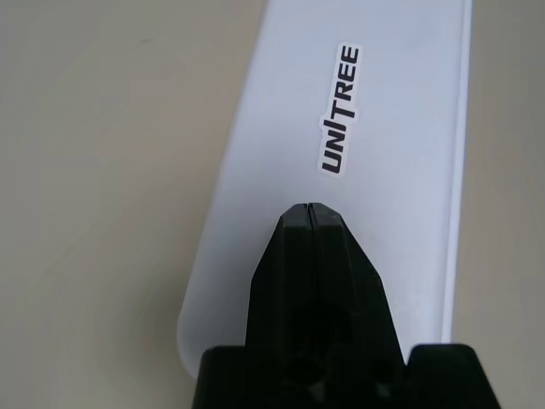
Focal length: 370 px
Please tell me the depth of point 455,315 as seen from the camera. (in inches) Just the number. 5.4
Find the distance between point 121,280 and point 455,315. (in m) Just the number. 0.126
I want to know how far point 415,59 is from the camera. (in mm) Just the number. 153
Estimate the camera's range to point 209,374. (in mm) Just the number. 61
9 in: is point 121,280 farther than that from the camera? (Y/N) N
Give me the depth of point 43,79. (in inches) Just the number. 6.6
